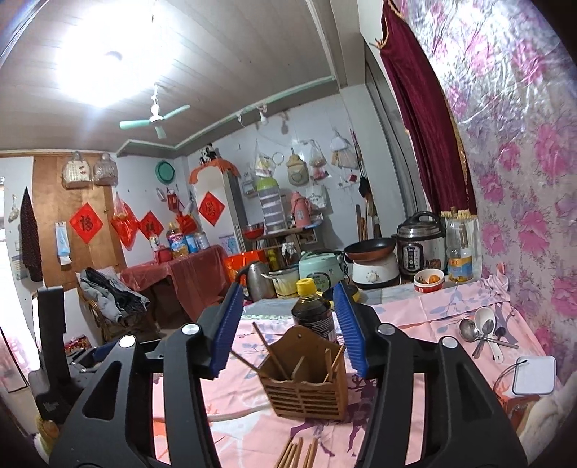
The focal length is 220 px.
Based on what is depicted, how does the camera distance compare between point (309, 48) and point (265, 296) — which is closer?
point (265, 296)

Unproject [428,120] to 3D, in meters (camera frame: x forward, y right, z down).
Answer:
(0.764, 0.627, -0.493)

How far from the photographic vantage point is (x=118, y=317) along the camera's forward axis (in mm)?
1256

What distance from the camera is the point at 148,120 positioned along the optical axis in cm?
122.7

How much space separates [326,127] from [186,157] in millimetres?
2184

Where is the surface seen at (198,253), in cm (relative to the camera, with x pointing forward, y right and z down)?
(200.7, -86.6, 22.6)

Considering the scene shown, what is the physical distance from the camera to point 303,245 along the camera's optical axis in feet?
7.79

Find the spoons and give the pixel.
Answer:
[483, 329]

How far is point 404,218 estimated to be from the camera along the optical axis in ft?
6.89

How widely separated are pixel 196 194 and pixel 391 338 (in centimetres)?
297.6

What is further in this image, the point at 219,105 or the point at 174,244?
the point at 219,105

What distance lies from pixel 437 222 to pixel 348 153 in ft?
5.69

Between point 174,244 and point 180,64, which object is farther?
point 174,244

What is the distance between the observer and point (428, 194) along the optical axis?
94.7 cm

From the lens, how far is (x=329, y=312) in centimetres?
37.5

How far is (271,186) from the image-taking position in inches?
92.79

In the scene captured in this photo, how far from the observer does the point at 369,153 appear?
2.14 metres

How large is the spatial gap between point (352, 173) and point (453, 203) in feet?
6.09
